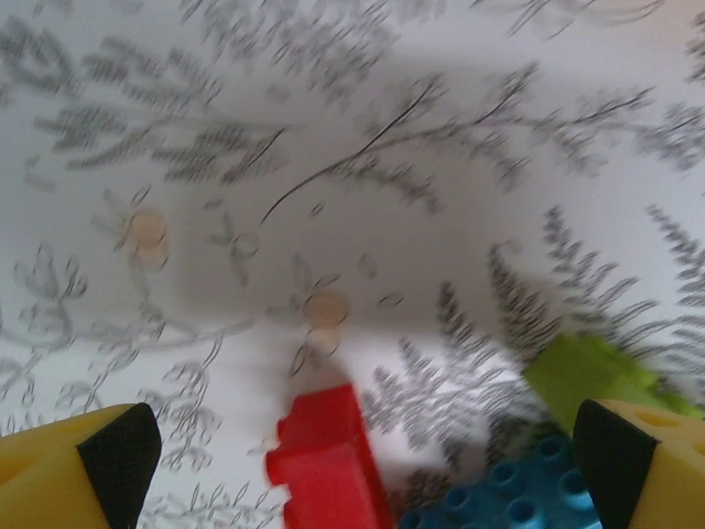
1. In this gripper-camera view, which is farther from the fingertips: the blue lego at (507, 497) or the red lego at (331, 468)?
the blue lego
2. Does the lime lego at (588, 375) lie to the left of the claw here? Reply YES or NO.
NO
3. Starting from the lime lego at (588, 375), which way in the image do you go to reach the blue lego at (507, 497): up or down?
down
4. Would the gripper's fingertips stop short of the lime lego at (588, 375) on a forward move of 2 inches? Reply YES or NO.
NO
